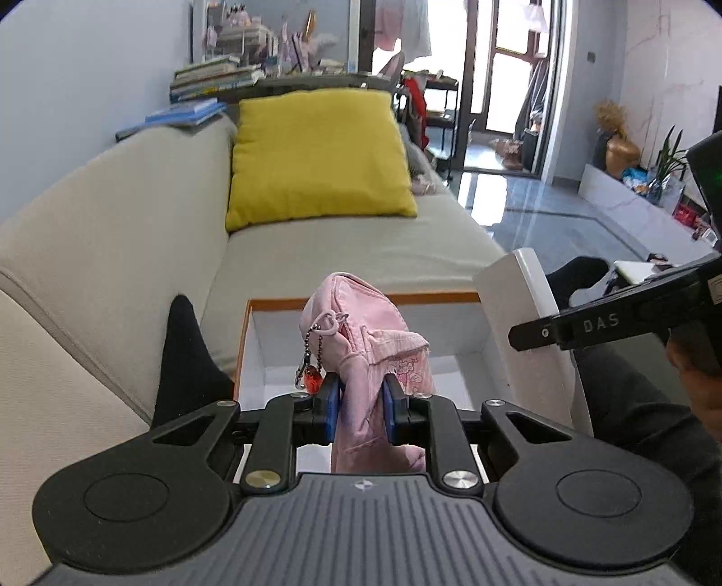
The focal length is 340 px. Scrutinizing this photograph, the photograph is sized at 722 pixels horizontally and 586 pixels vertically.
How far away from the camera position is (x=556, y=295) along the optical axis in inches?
21.03

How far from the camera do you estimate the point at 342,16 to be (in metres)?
1.569

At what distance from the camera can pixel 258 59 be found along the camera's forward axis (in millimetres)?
1183

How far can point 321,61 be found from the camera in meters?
1.714

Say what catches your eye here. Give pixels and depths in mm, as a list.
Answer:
- white box (535, 379): 197 mm
- beige sofa (361, 244): 671 mm
- yellow cushion (316, 153): 759 mm
- small pink backpack (368, 334): 152 mm
- open orange box (455, 363): 438 mm

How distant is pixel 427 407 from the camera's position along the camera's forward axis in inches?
3.91

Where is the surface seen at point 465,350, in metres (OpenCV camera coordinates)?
(0.142, 0.066, 0.445)

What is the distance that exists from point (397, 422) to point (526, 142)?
331.5 cm

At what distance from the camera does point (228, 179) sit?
775mm

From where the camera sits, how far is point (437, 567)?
0.038 metres

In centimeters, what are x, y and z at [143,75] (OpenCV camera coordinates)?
(-62.7, -65.1, 64.7)

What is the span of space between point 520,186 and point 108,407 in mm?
2811

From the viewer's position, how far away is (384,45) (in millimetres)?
2147

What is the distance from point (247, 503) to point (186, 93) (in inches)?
48.28

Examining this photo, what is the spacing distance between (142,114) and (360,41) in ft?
5.589

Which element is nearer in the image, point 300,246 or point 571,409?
point 571,409

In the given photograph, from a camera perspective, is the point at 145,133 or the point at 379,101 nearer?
the point at 145,133

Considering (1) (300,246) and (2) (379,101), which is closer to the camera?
(1) (300,246)
